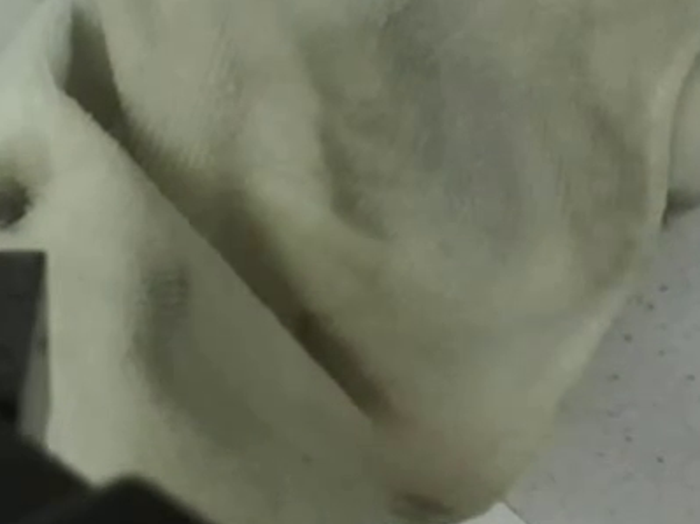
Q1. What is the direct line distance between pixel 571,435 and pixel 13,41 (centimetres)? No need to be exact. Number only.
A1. 18

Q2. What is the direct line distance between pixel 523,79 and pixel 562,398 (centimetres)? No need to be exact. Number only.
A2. 8

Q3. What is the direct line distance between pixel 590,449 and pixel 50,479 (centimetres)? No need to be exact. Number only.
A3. 26

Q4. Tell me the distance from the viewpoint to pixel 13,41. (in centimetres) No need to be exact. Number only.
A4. 27

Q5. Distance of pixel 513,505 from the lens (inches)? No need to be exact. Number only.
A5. 15

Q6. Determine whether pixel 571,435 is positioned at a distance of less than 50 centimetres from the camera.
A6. Yes

